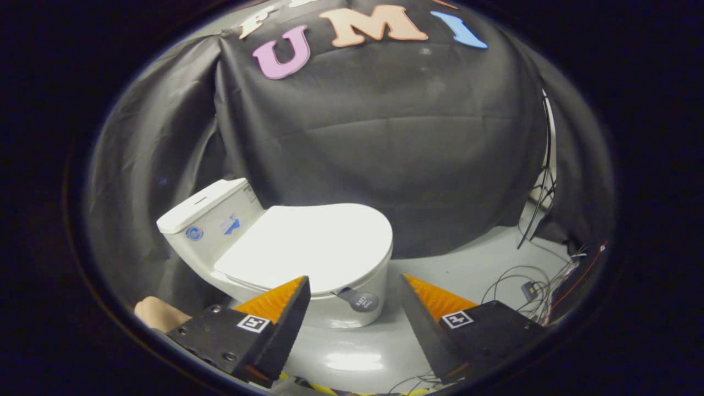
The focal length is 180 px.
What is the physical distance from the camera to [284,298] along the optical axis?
0.102m

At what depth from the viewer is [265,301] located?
0.093 meters

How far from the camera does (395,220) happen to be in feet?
1.726

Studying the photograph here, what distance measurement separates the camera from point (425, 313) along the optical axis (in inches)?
3.17

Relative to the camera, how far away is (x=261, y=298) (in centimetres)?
9.6

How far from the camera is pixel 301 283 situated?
0.130 metres

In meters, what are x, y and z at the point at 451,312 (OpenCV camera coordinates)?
(0.058, 0.078, 0.074)

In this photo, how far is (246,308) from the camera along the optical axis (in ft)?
0.254

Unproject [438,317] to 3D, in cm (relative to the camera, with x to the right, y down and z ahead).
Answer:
(4.8, 7.9, 7.3)

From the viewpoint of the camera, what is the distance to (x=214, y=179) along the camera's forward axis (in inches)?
19.79

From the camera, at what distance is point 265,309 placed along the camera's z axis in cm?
8.1
